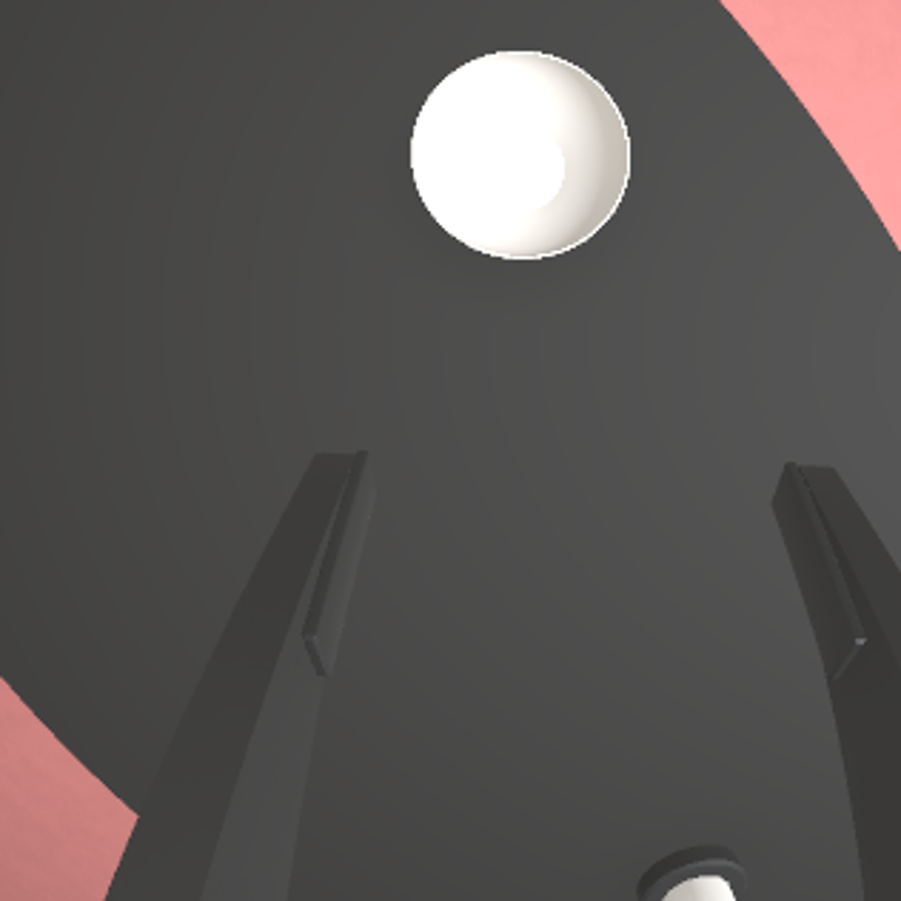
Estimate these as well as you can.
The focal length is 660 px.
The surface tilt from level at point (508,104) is 42°.
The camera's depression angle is 77°.
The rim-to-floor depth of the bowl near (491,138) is 4 cm.
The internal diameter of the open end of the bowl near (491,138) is 10 cm.
